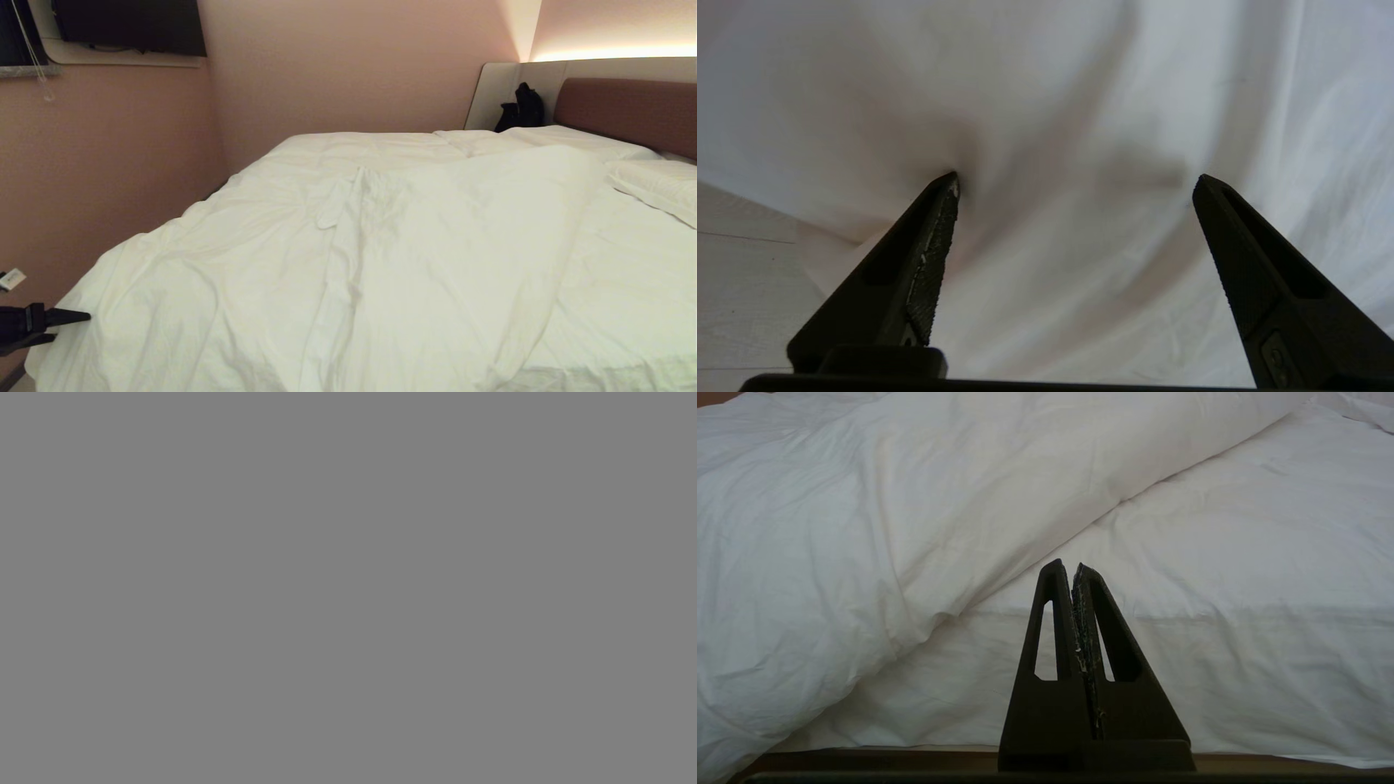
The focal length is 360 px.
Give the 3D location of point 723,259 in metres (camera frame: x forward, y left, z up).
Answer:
(0.509, 0.465, -0.085)

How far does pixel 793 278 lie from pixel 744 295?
6.3 cm

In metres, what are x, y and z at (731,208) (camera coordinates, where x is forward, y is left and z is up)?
(0.509, 0.454, -0.011)

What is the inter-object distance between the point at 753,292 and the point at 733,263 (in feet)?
0.166

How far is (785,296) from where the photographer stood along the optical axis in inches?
21.37

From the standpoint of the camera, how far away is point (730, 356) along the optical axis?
0.515m

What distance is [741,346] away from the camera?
1.707 feet

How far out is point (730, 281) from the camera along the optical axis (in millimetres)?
512

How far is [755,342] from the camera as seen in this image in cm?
52.8

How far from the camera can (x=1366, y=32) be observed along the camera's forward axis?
0.468 ft

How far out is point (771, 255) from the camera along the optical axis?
534mm

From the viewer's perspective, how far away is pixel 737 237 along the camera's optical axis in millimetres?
514

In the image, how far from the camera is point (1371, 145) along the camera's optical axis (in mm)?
165

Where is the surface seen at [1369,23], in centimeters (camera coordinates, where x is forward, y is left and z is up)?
(14.4, -13.3, 7.3)
